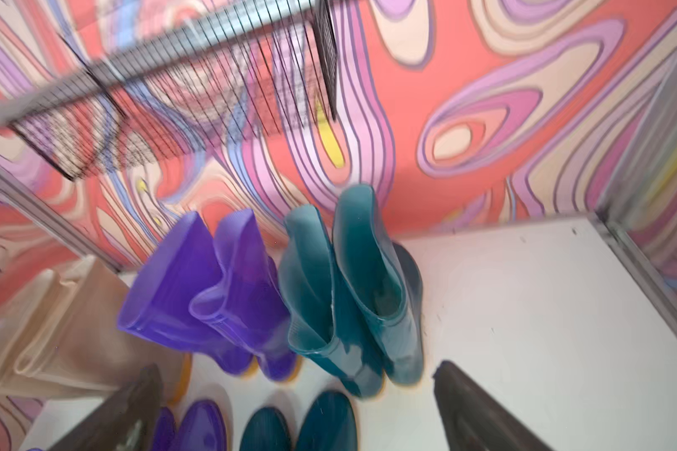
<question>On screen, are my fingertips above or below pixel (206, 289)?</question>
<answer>below</answer>
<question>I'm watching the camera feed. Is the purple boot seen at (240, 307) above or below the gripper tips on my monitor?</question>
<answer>above</answer>
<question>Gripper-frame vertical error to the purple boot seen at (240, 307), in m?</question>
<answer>down by 0.146 m</answer>
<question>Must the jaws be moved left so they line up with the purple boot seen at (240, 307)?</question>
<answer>yes</answer>
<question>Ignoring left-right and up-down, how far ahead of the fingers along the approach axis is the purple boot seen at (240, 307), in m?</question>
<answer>roughly 0.187 m</answer>
